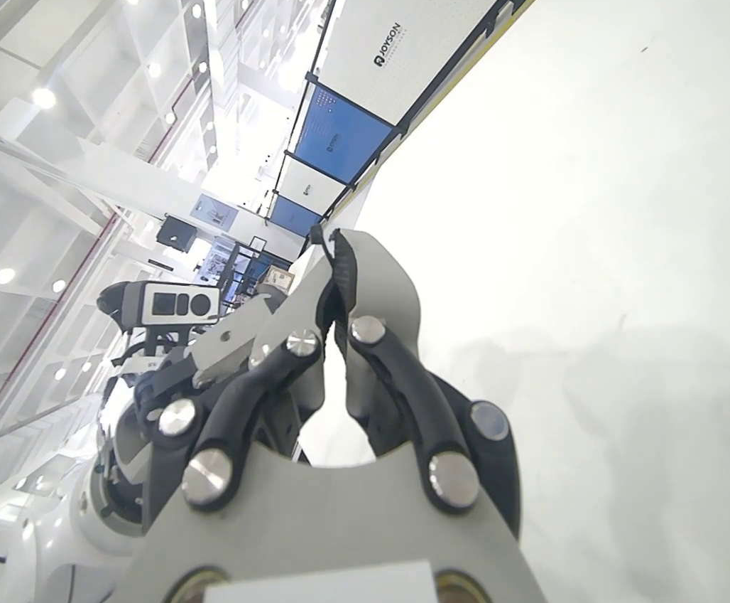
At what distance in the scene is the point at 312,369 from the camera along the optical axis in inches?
3.48

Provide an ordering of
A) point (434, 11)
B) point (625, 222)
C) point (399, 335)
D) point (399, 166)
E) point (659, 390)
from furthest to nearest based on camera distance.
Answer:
point (434, 11)
point (399, 166)
point (625, 222)
point (659, 390)
point (399, 335)

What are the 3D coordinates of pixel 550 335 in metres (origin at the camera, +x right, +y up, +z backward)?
(0.104, -0.016, -0.191)

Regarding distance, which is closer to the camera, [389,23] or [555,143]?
[555,143]

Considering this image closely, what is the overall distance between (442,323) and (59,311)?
643.1 centimetres

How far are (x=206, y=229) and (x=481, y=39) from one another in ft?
13.13

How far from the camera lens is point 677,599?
120mm

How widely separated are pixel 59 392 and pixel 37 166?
3732mm

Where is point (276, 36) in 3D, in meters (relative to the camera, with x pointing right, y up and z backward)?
(-1.538, 4.740, -5.002)

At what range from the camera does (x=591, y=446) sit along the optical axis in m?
0.16

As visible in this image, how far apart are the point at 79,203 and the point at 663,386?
6.22m

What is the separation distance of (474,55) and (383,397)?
2.79 m

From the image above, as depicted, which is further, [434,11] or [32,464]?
[32,464]

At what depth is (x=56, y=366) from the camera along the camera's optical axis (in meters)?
5.04

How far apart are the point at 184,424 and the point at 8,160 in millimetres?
5604

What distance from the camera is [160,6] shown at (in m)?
3.87

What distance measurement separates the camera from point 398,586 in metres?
0.05

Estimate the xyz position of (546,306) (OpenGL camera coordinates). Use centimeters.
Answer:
(10.8, 0.0, -20.0)

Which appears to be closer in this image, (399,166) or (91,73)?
(399,166)

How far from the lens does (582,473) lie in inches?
6.15

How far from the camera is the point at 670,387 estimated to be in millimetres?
138

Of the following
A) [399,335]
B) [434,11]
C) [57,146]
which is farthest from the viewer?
[57,146]

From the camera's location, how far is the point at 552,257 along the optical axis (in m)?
0.21
